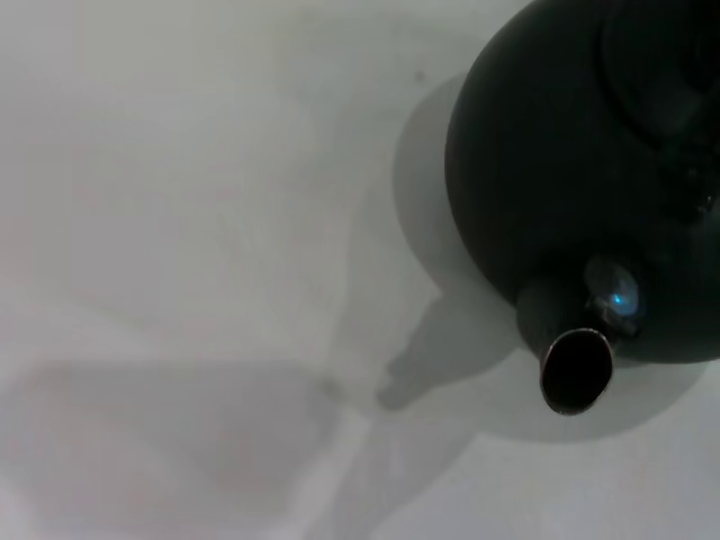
(1) Which has the larger distance to the camera, the point at column 597, row 460 or the teapot @ column 595, row 170?
Solution: the point at column 597, row 460
(2) depth of the point at column 70, row 512
Solution: 196mm
(3) What's the distance to the point at column 700, row 426 from the camera position?
Solution: 212mm
(4) Can you measure the teapot @ column 595, row 170 to the point at column 597, row 460?
Solution: 97mm
(5) Estimate the distance that separates the point at column 70, row 512 and the point at column 87, row 165.
Solution: 113mm
